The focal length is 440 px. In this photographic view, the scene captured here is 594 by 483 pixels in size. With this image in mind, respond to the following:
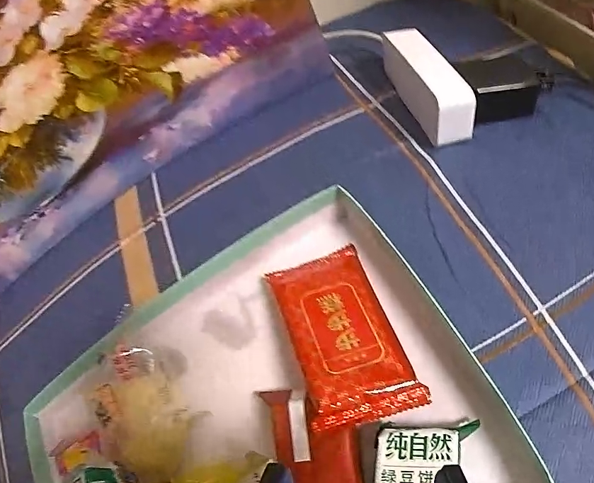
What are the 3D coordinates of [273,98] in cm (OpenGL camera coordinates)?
(-2.4, 13.6, -39.4)

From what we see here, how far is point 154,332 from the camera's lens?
29.2 cm

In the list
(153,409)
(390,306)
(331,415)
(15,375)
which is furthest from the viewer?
(15,375)

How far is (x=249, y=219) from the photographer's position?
328mm

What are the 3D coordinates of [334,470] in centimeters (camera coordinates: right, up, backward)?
(1.7, -11.0, -18.9)

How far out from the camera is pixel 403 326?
9.60 inches

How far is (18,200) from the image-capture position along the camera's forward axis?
0.361 meters

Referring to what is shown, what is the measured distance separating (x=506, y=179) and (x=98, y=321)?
1.079 feet

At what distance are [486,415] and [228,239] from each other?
8.52 inches

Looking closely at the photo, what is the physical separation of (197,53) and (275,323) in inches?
9.50

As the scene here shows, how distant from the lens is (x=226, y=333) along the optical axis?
27.9cm

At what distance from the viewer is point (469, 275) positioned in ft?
0.824

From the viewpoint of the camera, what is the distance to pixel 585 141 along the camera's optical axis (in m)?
0.283

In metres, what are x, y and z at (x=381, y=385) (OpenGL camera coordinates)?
(0.041, -0.070, -0.200)

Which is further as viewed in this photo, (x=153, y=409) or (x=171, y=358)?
(x=171, y=358)

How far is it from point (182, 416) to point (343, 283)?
12.1 centimetres

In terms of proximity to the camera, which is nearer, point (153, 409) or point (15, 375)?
point (153, 409)

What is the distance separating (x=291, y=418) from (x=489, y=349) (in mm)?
118

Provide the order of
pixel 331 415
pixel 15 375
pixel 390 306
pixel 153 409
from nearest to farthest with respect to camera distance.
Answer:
pixel 331 415
pixel 153 409
pixel 390 306
pixel 15 375

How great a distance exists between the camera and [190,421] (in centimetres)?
25.3

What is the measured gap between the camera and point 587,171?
0.268 meters

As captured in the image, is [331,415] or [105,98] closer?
[331,415]

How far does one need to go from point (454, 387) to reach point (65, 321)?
320mm
